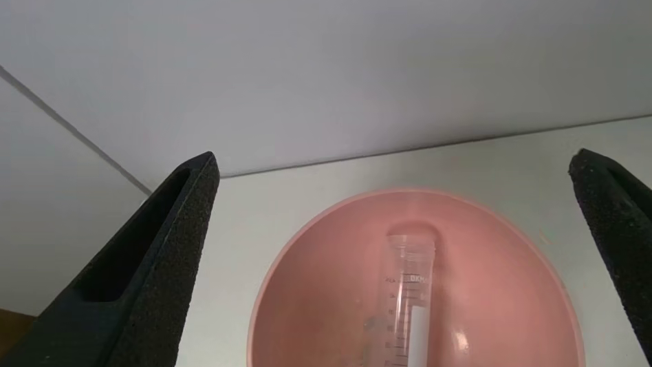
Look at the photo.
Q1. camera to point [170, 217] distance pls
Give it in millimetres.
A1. 93 millimetres

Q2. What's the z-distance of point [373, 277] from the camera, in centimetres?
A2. 26.3 centimetres

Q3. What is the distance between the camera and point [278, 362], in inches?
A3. 8.9 inches

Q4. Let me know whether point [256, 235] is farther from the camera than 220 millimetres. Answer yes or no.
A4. Yes

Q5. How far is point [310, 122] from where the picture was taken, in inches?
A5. 11.1 inches

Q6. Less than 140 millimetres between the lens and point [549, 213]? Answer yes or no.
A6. No

